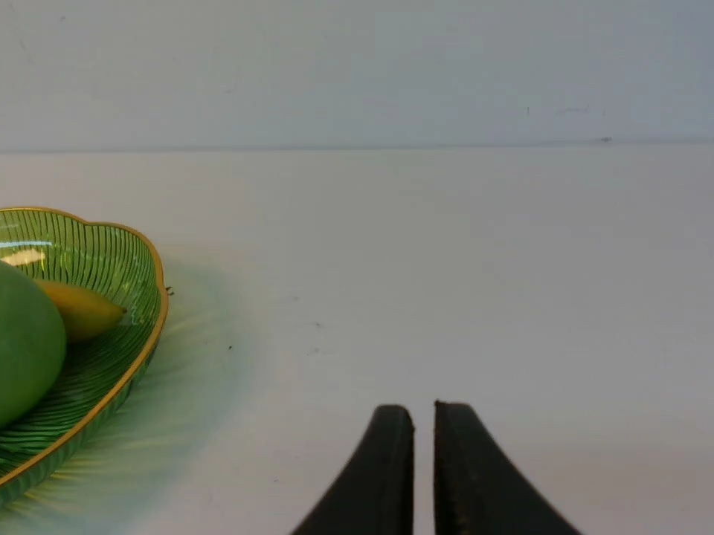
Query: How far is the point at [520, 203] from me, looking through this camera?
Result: 48.1 centimeters
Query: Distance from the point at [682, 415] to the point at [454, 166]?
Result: 28.9 centimeters
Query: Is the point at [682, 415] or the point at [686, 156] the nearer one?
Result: the point at [682, 415]
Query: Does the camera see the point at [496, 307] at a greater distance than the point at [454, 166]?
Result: no
